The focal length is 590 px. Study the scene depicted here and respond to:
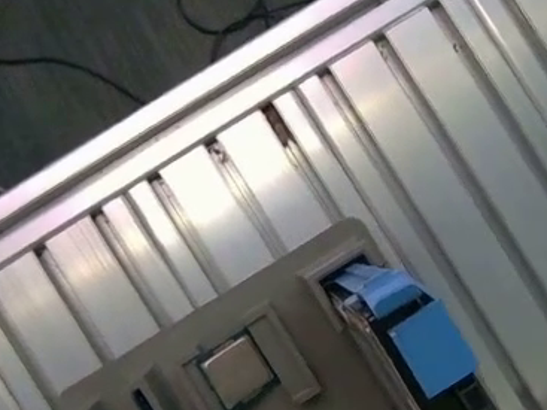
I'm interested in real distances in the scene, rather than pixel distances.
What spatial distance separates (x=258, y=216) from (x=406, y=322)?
0.18 meters

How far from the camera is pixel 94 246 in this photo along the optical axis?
0.35 meters

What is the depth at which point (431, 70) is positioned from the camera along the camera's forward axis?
1.186 ft

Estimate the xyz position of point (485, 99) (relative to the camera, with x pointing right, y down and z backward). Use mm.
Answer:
(129, -64, -361)

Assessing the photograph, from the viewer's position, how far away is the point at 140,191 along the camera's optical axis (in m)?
0.35

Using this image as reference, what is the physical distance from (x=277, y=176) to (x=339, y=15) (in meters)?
0.10

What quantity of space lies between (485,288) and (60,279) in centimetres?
25.5

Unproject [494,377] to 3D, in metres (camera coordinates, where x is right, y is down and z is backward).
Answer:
(0.132, 0.104, -0.348)

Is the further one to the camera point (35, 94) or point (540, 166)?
point (35, 94)

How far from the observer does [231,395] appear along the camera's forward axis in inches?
12.90

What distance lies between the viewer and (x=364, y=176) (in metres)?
0.36

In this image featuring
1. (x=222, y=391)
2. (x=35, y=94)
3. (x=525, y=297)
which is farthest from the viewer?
(x=35, y=94)

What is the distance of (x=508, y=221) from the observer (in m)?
0.35

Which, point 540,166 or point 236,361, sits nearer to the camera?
point 236,361

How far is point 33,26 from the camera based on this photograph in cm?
121.7

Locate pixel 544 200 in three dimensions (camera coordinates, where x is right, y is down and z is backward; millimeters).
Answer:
(164, -3, -356)

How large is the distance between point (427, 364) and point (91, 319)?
22.5 cm

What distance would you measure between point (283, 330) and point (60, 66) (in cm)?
104.7

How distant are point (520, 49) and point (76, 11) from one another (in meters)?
1.06

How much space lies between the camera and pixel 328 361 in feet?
1.11

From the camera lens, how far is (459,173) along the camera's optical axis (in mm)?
360

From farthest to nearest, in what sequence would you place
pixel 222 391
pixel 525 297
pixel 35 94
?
pixel 35 94 → pixel 525 297 → pixel 222 391
